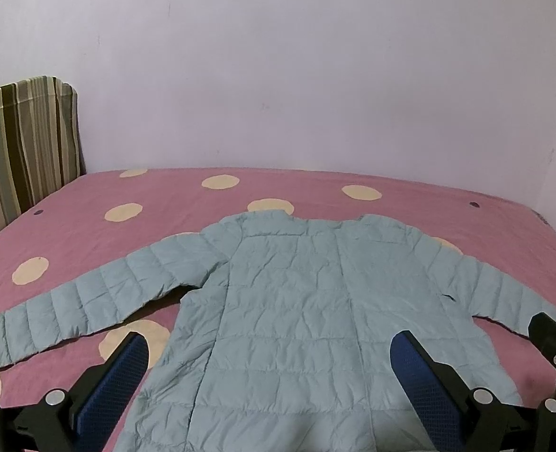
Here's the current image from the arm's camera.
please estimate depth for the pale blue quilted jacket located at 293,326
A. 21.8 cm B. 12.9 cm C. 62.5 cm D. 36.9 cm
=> D. 36.9 cm
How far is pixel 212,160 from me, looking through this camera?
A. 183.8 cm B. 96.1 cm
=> B. 96.1 cm
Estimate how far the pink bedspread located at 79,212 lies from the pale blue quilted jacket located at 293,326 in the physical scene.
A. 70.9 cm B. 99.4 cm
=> A. 70.9 cm
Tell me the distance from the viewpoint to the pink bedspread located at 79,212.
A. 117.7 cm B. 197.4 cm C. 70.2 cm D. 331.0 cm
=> C. 70.2 cm
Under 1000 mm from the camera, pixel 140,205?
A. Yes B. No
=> A. Yes
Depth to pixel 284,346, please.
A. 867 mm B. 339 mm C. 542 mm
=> B. 339 mm
